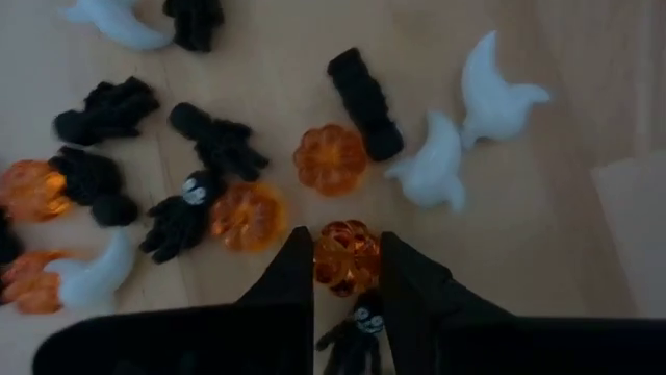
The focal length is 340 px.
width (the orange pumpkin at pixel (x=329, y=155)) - 2.3 cm
